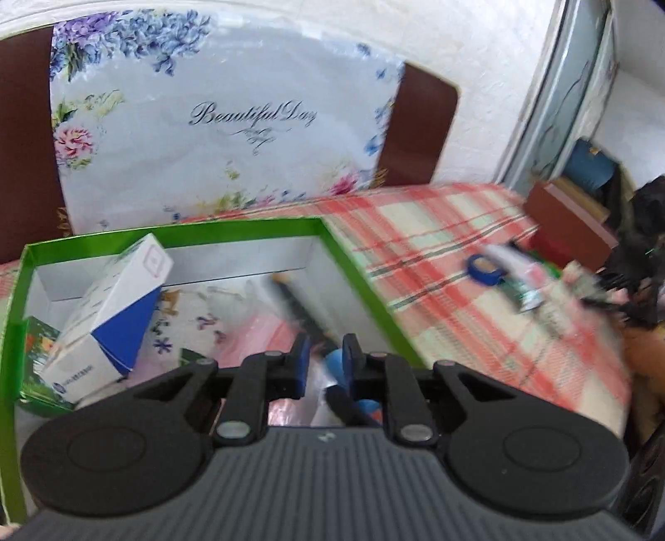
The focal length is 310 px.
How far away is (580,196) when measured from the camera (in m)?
1.28

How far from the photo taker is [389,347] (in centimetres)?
22.6

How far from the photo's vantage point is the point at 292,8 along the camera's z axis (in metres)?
0.28

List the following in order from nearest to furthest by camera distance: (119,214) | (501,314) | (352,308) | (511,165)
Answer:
(352,308) → (119,214) → (501,314) → (511,165)

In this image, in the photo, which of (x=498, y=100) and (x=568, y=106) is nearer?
(x=498, y=100)

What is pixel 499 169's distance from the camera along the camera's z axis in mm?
945

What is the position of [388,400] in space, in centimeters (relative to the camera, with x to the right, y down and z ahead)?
(1.7, 3.4, 7.4)

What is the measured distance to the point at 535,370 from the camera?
0.30m

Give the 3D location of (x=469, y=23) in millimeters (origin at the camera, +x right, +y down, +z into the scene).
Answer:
(300, -501, 438)

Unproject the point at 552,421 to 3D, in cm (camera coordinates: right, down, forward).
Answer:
(5.3, 3.6, 5.1)

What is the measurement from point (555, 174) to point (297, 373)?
2032mm

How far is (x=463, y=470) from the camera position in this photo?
45 mm

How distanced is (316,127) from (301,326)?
276 millimetres

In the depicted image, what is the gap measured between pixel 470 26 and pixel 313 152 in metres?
0.46

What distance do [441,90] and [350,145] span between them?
24.3cm

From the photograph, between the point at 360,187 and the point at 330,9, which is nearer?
the point at 330,9

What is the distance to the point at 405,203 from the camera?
53.1cm

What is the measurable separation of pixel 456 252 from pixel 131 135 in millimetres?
464

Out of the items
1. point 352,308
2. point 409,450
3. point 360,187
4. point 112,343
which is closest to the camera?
point 409,450

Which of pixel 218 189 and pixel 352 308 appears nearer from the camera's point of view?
pixel 352 308

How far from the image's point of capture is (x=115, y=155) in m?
0.26

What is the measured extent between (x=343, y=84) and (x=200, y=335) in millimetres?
371

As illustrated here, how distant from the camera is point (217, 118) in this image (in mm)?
309
